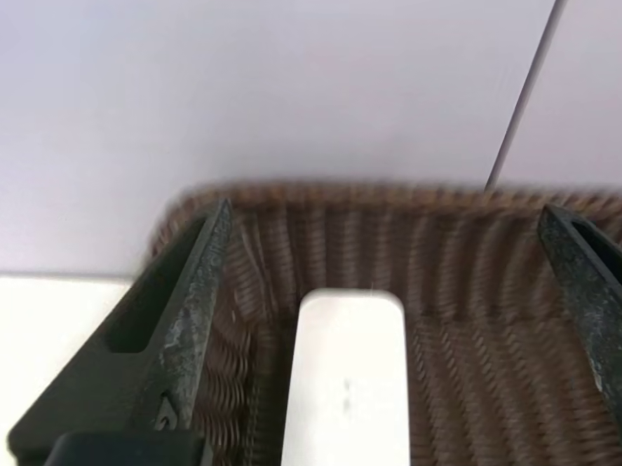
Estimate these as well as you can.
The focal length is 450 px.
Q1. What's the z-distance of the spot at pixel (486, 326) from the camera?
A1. 28.7 cm

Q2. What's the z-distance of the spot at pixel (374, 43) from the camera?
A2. 18.5 cm

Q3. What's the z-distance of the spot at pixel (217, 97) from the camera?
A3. 21.2 cm

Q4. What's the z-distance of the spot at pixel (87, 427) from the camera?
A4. 6.5 cm

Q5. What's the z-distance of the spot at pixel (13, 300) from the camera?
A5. 33.1 cm

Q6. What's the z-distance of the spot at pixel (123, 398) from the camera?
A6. 6.9 cm

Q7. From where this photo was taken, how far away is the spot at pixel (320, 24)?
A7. 18.1 cm

